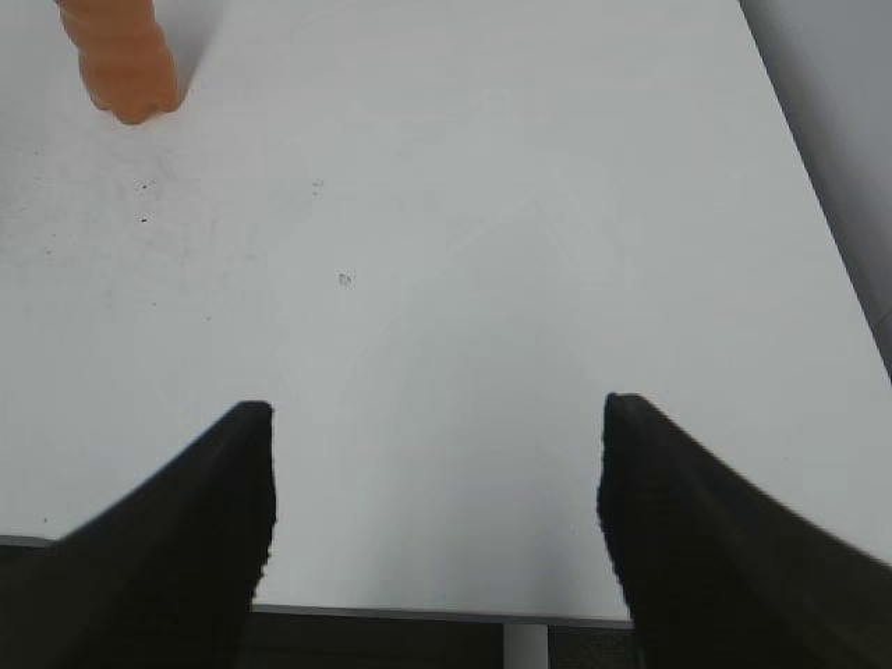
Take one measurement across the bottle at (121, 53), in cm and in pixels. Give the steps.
Real size ~ 5.7 cm
Edges: (80, 68), (164, 38)
Size in the image = sqrt((164 - 80)**2 + (68 - 38)**2) = 89 px
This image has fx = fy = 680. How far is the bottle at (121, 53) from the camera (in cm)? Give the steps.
Depth = focal length * real size / size in the image = 680 * 5.7 / 89 = 43.6 cm
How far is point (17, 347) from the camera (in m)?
0.377
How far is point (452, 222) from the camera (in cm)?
45.1
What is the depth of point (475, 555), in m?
0.329
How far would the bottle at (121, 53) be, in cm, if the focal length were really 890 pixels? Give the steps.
Depth = focal length * real size / size in the image = 890 * 5.7 / 89 = 57.0 cm
